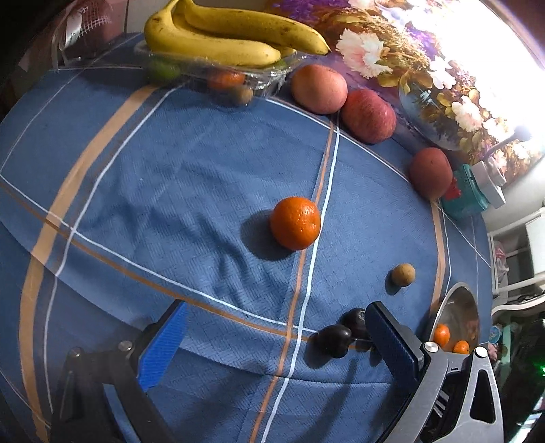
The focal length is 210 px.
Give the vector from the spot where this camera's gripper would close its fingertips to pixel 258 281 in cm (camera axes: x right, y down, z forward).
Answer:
(-1.2, -0.4, 2.0)

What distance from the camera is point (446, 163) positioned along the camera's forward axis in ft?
0.695

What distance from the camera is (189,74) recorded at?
0.158 meters

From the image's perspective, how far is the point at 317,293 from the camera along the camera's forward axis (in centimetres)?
16.2

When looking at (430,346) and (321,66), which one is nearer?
(430,346)

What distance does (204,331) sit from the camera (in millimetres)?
127

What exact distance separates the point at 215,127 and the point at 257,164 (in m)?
0.058

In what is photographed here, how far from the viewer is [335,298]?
167 mm

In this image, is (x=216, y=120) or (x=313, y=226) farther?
(x=216, y=120)

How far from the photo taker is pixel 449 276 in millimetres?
230

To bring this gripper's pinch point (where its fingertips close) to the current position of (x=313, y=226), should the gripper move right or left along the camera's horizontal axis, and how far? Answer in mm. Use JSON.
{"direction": "right", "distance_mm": 26}

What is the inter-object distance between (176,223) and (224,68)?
15.0 centimetres

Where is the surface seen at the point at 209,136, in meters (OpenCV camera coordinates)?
(-0.060, -0.093, 0.168)

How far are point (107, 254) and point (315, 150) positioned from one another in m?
0.212

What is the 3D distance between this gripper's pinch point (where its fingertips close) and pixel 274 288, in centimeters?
2.2

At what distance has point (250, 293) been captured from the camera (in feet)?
0.480

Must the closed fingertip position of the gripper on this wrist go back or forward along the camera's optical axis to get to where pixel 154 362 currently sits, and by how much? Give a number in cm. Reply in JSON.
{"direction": "back", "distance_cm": 6.7}

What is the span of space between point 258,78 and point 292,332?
0.718ft

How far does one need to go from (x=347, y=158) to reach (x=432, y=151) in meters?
0.147

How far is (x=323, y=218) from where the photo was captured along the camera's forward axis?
0.601 ft

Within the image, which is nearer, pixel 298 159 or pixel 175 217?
pixel 175 217

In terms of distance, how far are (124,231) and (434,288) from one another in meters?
0.342

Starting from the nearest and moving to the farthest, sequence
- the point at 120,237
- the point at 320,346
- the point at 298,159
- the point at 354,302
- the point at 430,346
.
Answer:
the point at 430,346
the point at 120,237
the point at 320,346
the point at 354,302
the point at 298,159

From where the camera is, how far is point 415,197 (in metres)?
0.249

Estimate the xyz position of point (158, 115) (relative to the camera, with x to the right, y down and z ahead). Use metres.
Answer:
(-0.116, -0.123, 0.157)

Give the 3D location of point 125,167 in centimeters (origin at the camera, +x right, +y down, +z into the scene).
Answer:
(-12.6, -6.0, 13.5)

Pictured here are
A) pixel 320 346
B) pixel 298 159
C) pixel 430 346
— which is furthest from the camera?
pixel 298 159
